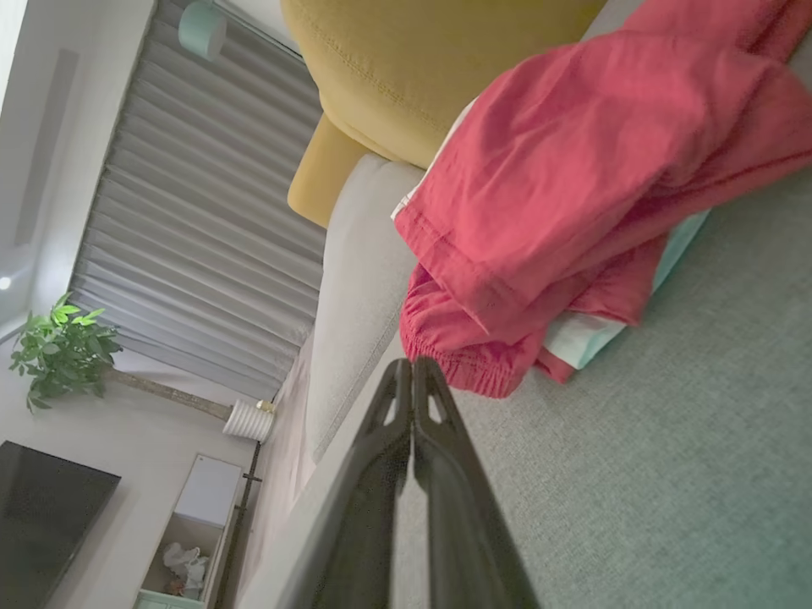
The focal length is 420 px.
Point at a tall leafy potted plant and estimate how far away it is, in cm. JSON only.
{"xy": [63, 348], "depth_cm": 295.6}
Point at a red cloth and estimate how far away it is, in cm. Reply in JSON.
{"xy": [646, 121], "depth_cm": 14.6}
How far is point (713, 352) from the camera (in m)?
0.142
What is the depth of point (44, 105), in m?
2.721
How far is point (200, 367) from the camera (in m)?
4.107
